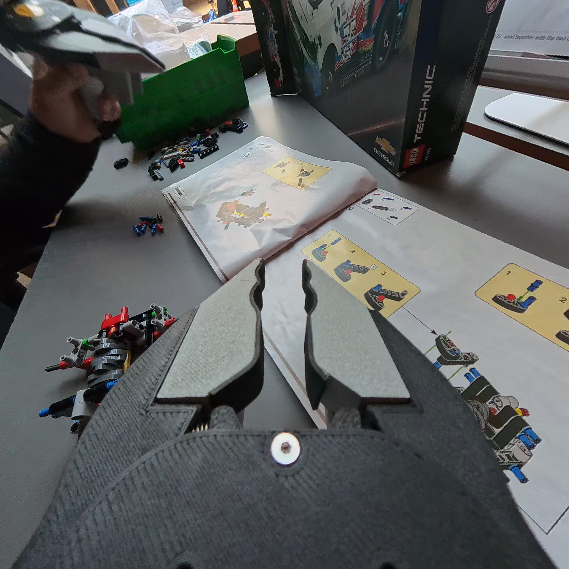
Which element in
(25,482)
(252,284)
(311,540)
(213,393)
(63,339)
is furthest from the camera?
(63,339)

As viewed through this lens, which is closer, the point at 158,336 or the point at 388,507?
the point at 388,507

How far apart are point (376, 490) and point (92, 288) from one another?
34.1 centimetres

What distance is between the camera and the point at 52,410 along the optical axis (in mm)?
154

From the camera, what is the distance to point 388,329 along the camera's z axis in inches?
3.37

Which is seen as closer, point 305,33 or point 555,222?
point 555,222

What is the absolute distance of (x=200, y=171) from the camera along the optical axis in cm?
39.2

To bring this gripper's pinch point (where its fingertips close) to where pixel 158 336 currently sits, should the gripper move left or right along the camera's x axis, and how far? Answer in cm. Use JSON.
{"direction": "left", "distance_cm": 11.0}

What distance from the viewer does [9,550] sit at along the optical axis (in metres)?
0.147

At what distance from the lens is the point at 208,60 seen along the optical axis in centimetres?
44.9

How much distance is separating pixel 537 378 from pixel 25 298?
1.647 feet

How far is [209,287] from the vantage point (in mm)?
236

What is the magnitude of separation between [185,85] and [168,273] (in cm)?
43.2

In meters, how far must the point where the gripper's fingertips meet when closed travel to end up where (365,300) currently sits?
0.073

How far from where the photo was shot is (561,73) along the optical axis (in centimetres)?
17.7

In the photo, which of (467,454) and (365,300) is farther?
(365,300)

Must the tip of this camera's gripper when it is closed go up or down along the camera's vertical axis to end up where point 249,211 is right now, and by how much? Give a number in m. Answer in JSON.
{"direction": "up", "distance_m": 0.071}

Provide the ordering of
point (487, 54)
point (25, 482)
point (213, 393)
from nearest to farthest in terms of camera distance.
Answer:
1. point (213, 393)
2. point (25, 482)
3. point (487, 54)

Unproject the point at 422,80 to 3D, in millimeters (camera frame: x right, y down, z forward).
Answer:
(114, -169, 198)

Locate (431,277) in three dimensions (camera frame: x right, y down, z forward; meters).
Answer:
(0.111, -0.005, 0.180)

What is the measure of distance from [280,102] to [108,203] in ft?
1.275

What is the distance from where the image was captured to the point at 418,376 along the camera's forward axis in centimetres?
6.9

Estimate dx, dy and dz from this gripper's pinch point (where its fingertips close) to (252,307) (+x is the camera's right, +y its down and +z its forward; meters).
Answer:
(-0.012, 0.023, -0.058)

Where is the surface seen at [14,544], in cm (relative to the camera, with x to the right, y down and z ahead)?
(-16.7, 16.1, 14.8)

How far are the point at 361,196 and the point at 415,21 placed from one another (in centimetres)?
12.8

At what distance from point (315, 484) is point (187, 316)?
2.66 inches

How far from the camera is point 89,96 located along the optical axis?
0.997 feet
